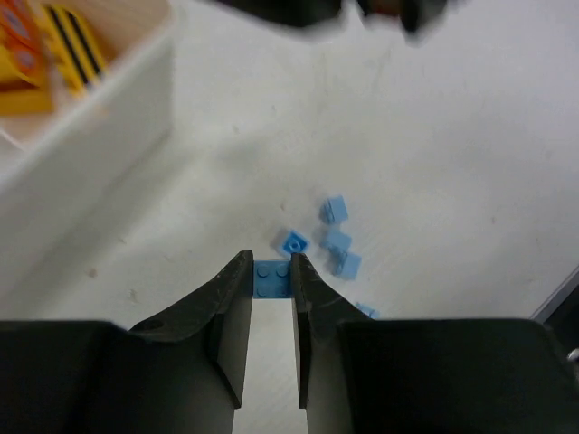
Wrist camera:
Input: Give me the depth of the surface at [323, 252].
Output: 24.2 centimeters
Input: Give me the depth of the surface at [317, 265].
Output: 24.0 centimeters
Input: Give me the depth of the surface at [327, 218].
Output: 24.4 centimeters
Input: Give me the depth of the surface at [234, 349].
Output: 8.9 centimeters
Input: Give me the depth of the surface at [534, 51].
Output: 32.6 centimeters
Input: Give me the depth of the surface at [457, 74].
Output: 30.0 centimeters
